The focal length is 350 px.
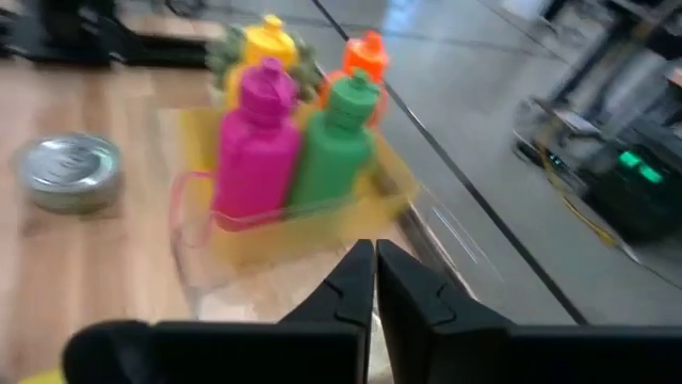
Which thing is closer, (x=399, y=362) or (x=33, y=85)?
(x=399, y=362)

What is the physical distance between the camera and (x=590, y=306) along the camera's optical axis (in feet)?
5.680

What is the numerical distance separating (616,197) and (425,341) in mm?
2876

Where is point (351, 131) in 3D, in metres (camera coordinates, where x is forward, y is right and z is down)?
(0.322, 0.009, -0.057)

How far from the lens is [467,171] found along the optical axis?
224.7 centimetres

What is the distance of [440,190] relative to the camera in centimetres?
201.3

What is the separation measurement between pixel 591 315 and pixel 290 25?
294.8 centimetres

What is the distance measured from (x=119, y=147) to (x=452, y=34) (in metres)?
4.493

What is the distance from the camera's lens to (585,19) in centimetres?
529.9

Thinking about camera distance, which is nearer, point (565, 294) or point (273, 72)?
point (273, 72)

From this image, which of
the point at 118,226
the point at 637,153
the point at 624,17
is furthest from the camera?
the point at 624,17

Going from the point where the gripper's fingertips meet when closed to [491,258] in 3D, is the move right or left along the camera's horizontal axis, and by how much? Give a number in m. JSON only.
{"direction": "right", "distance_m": 0.755}

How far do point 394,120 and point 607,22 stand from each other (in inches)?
77.70

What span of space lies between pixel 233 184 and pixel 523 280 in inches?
70.44

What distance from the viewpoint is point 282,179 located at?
0.331 m

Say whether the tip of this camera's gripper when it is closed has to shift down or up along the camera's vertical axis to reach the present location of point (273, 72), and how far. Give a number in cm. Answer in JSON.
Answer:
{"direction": "up", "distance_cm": 11.2}

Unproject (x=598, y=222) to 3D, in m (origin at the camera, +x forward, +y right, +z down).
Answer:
(2.306, 1.727, 0.194)

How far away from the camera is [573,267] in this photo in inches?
74.90

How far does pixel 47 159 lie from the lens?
0.337 metres

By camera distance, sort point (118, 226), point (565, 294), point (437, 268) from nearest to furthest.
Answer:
point (118, 226) < point (437, 268) < point (565, 294)

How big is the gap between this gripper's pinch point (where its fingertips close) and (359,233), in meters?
0.322

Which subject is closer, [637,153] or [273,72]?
[273,72]

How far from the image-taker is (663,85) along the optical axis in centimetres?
242.4

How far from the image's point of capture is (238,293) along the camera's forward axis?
13.46 inches

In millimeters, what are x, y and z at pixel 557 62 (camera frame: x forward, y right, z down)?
(4652, 2935, -1772)

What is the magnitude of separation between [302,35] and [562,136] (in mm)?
2361

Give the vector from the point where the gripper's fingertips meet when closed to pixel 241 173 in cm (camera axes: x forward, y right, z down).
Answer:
(19.0, -9.6, -3.6)
